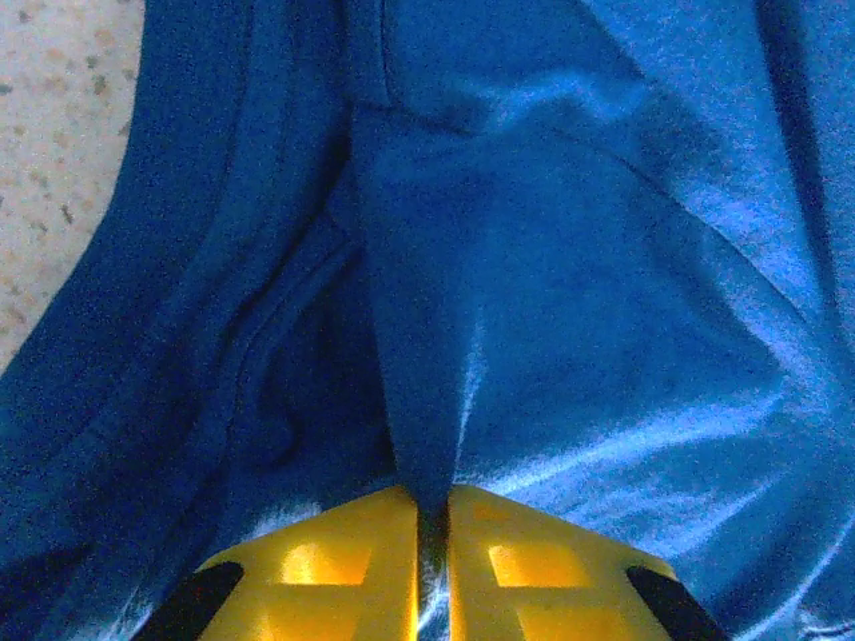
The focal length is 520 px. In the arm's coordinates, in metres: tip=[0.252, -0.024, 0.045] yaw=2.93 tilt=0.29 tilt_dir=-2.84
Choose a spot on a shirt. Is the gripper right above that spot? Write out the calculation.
Shirt: pixel (561, 266)
Spot straight below the gripper: (434, 510)
Gap right in the picture ~ 0.031 m
Gap up in the picture ~ 0.038 m
Picture right, in the arm's axes = (cos(yaw), sin(yaw)) = (cos(2.93), sin(2.93)) = (-0.978, 0.210)
Picture up, in the arm's axes = (-sin(yaw), cos(yaw)) = (-0.210, -0.978)
Move = gap right * picture right + gap up * picture up = 0.031 * (-0.978, 0.210) + 0.038 * (-0.210, -0.978) = (-0.038, -0.031) m
New position = tip + move = (0.252, -0.024) + (-0.038, -0.031) = (0.214, -0.055) m
Length of the move = sqrt((-0.038)**2 + (-0.031)**2) = 0.049 m
Lined up (within 0.02 m)? 0.049 >= 0.02, so no
